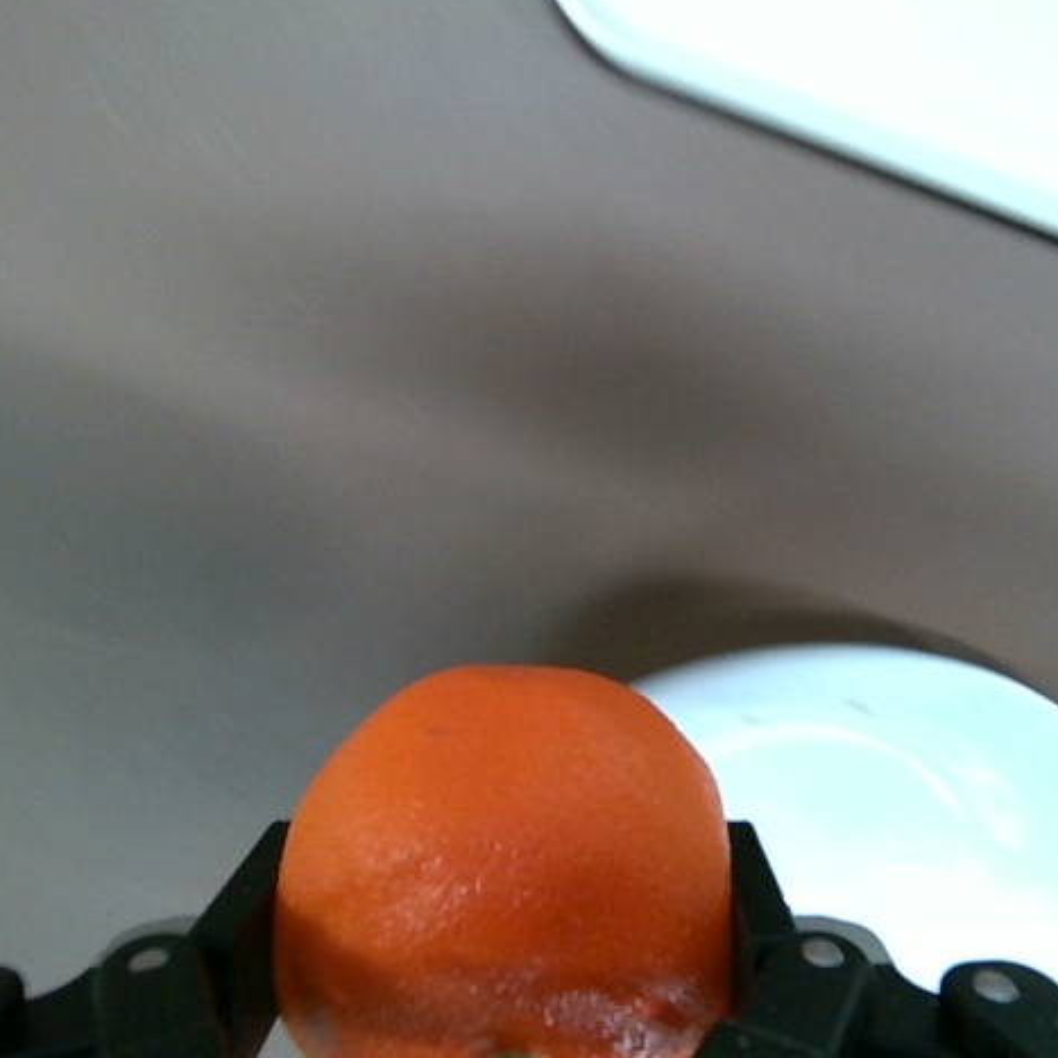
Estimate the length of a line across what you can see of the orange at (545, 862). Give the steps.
Actual size ≈ 6.6 cm
Edge pixels: (282, 862), (728, 862)
Apparent size = 728 - 282 = 446 px
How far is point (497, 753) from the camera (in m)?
0.127
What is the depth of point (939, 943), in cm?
29.1
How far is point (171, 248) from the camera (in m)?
0.215
